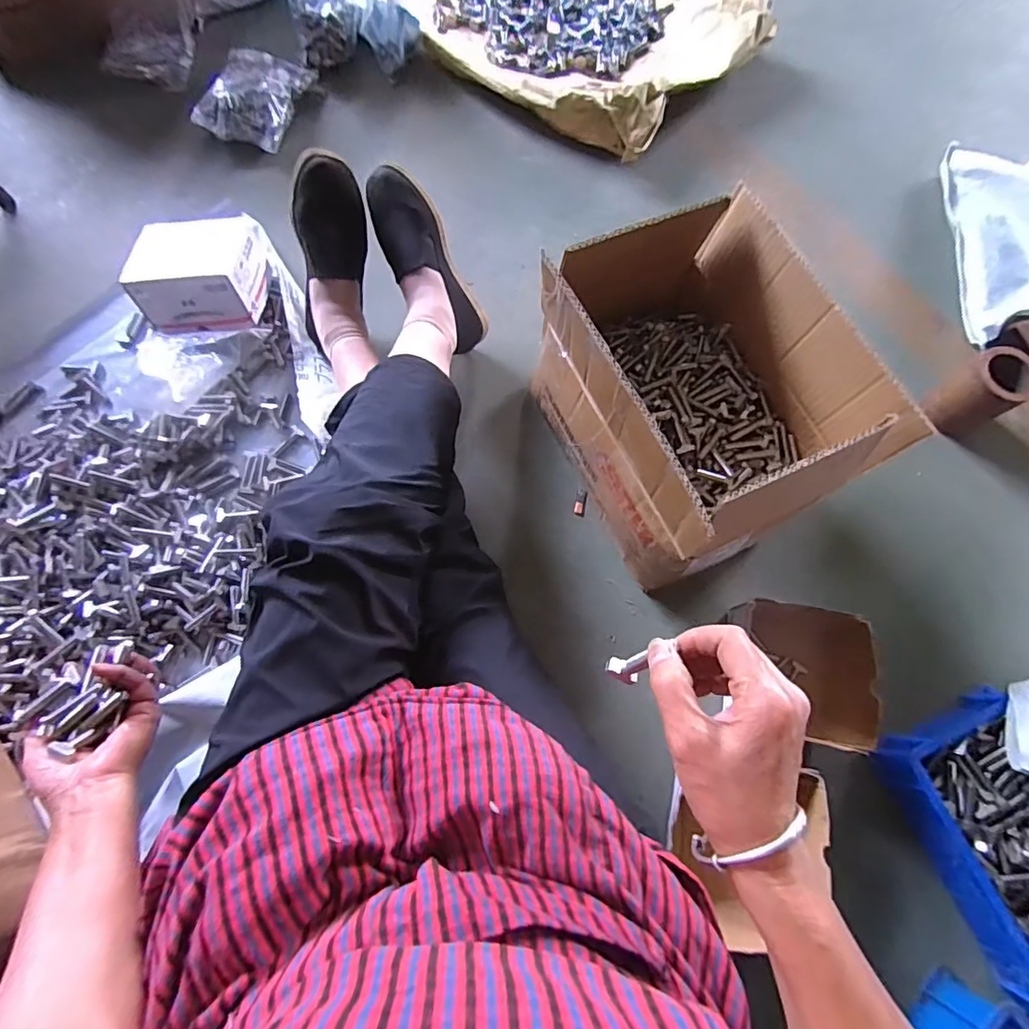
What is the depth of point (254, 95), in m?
0.888
